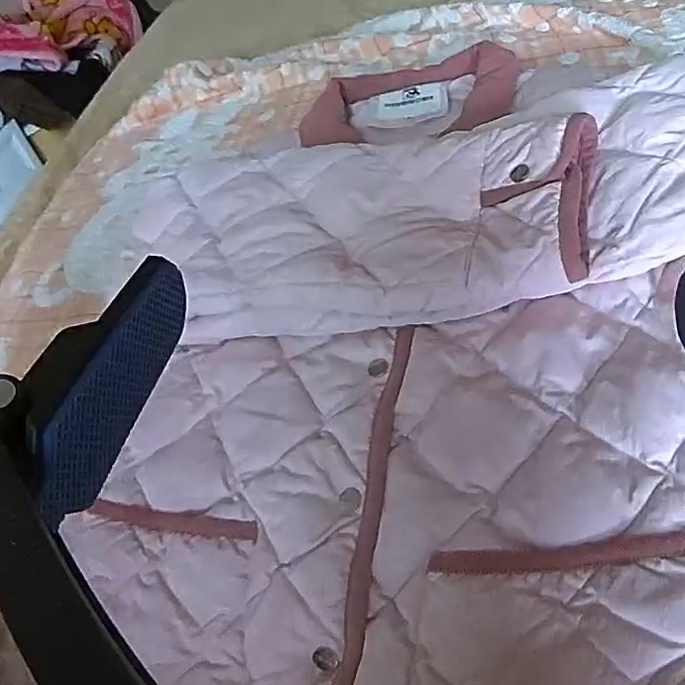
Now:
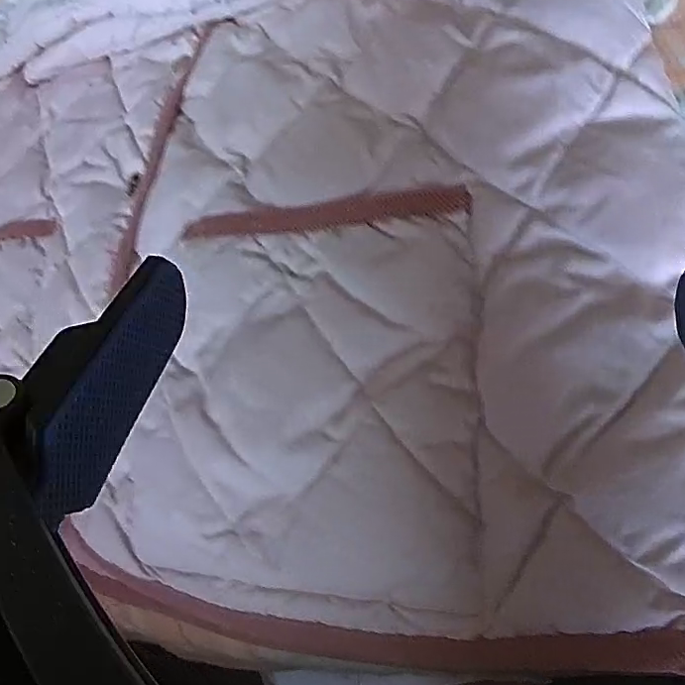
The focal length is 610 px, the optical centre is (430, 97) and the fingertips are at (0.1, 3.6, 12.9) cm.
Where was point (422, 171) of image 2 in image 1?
[678, 514]
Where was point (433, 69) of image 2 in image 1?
[676, 419]
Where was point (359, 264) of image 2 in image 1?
[633, 598]
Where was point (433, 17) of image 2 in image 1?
[666, 362]
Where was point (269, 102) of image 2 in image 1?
[505, 437]
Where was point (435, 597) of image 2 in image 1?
out of view
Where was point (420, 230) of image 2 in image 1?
out of view
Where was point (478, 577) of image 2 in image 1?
out of view
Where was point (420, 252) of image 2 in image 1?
out of view
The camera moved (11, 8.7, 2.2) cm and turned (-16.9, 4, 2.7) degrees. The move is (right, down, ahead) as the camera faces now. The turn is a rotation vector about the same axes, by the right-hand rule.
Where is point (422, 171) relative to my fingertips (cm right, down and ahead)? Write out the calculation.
In image 1: (678, 514)
Lens distortion: too large to triangulate
Depth by eye ≈ 25.0 cm
Right of the camera = (x - centre x) * depth / focal length = (422 - 430) * 25.0 / 610 = -0.3 cm
Down from the camera = (y - centre y) * depth / focal length = (171 - 97) * 25.0 / 610 = 3.0 cm
From the fingertips = (right, down, depth) - fingertips = (-0.3, 3.0, 25.0) - (0.1, 3.6, 12.9) = (-0.4, -0.6, 12.1) cm
If I closed now, would that point be between the fingertips? no
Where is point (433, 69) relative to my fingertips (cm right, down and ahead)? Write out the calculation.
In image 1: (676, 419)
Lens distortion: too large to triangulate
Depth by eye ≈ 28.3 cm
Right of the camera = (x - centre x) * depth / focal length = (433 - 430) * 28.3 / 610 = 0.1 cm
Down from the camera = (y - centre y) * depth / focal length = (69 - 97) * 28.3 / 610 = -1.3 cm
From the fingertips = (right, down, depth) - fingertips = (0.1, -1.3, 28.3) - (0.1, 3.6, 12.9) = (0.0, -4.9, 15.4) cm
If I closed now, would that point be between the fingertips? no
